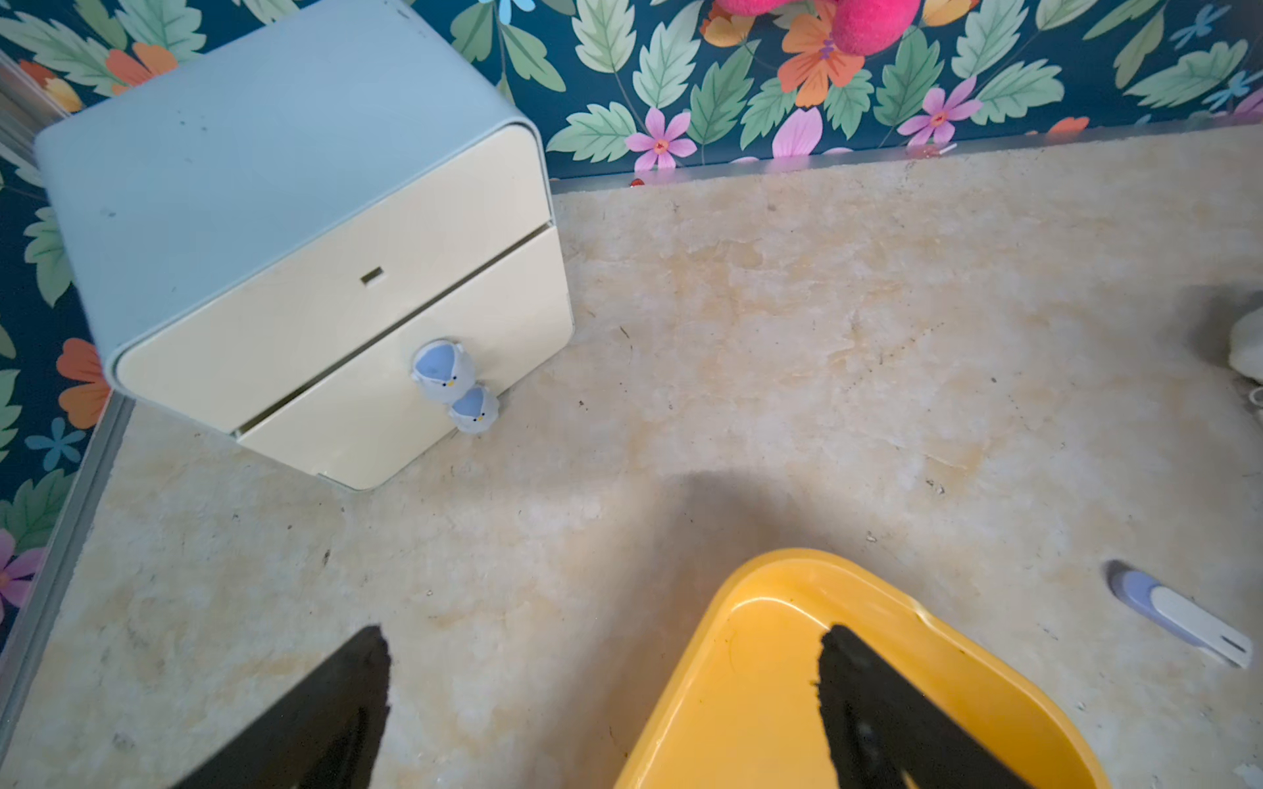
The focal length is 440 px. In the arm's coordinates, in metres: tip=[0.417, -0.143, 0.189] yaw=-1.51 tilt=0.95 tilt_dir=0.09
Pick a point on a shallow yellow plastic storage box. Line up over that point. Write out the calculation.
Shallow yellow plastic storage box: at (734, 730)
Spot straight below the gripper: (624, 645)
Gap right in the picture ≈ 0.056 m
Gap up in the picture ≈ -0.036 m
Picture right, in the arm's axes = (cos(yaw), sin(yaw)) = (cos(-1.51), sin(-1.51)) = (0.061, -0.998)
Picture up, in the arm's axes = (-sin(yaw), cos(yaw)) = (0.998, 0.061)
Move = gap right * picture right + gap up * picture up = 0.056 * (0.061, -0.998) + (-0.036) * (0.998, 0.061) = (-0.033, -0.058) m
New position = tip + move = (0.417, -0.143) + (-0.033, -0.058) = (0.384, -0.201) m
Length of the move = sqrt((-0.033)^2 + (-0.058)^2) = 0.067 m
Lined up before the move (within 0.02 m)? 0.067 >= 0.02, so no
